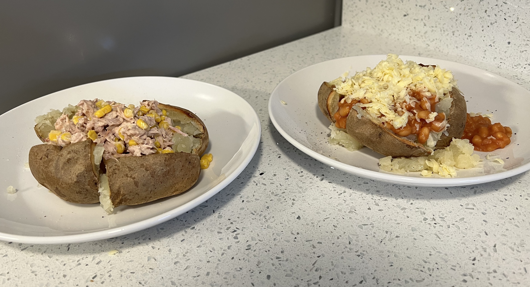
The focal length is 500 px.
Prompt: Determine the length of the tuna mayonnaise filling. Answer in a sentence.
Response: I'd guess 0.123 meters.

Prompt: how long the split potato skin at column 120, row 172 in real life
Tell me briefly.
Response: 0.138 meters end to end.

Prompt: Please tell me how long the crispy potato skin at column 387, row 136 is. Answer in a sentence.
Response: My estimate is 0.135 meters.

